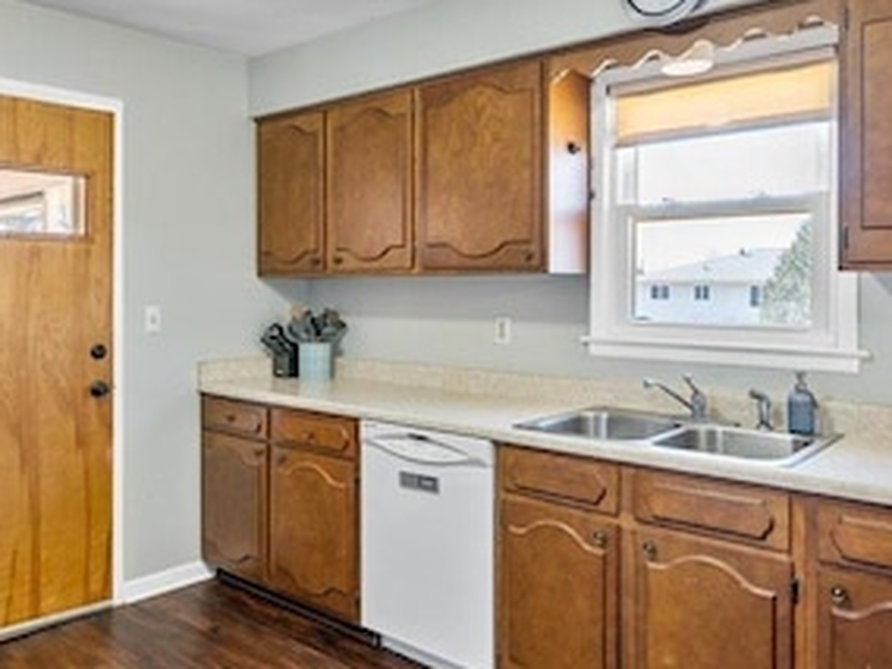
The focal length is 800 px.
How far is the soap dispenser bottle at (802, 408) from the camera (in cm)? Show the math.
Opposite edges: (803, 373), (800, 436)
Real span ~ 18.5 cm
Span in the image = sqrt((803 - 800)**2 + (436 - 373)**2) = 63 px
Depth = focal length * real span / span in the image = 800 * 18.5 / 63 = 234.9 cm
